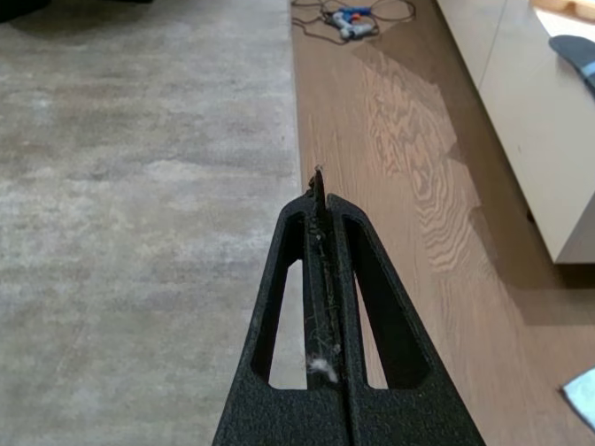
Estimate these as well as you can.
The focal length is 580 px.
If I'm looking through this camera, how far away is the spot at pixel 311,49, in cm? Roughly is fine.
182 centimeters
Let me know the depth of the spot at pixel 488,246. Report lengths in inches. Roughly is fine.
50 inches
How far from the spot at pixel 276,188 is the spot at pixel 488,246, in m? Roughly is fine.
0.50 meters
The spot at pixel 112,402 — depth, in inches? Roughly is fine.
39 inches
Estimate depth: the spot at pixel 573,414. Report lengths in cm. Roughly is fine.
101 centimeters
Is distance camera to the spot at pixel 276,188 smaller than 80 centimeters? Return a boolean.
false
